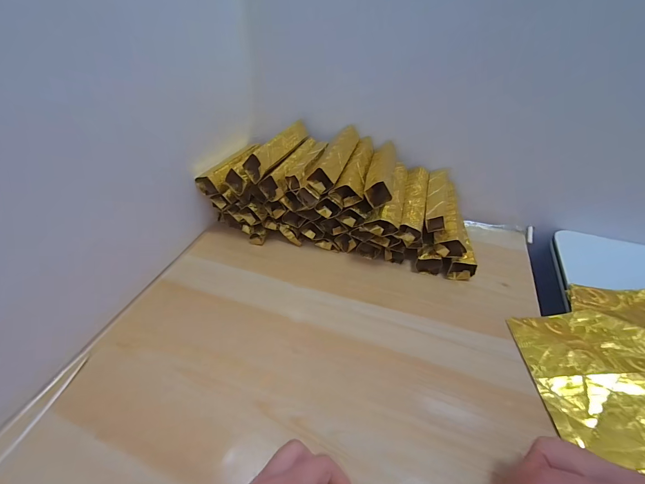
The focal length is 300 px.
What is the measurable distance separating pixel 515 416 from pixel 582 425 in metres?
0.049

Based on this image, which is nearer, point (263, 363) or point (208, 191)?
point (263, 363)

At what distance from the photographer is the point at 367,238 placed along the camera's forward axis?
396mm

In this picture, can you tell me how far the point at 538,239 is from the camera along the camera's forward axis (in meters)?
0.435

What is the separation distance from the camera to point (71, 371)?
30.0cm

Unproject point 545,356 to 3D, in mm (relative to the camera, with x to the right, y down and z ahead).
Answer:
(218, 112, 292)

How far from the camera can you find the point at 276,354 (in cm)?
30.9

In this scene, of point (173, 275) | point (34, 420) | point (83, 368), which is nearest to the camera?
point (34, 420)

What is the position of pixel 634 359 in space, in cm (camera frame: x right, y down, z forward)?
(28.4, 10.6, 27.2)

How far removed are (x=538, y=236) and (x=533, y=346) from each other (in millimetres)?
204

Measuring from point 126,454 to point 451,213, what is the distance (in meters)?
0.412

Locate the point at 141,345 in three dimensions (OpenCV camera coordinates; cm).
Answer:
(-19.3, 11.0, 32.2)

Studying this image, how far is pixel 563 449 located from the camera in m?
0.193

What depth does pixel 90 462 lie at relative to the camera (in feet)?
0.795

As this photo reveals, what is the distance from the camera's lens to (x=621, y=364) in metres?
0.273

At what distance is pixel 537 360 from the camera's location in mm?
291

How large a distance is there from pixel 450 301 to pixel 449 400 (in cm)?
12.1

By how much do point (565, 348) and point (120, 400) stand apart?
0.428 metres

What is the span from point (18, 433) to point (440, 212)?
18.36 inches

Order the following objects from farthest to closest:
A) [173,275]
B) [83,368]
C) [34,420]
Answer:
[173,275], [83,368], [34,420]

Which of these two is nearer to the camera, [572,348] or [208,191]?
[572,348]

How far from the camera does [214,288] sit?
1.233 ft

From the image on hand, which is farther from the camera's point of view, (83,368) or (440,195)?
(440,195)
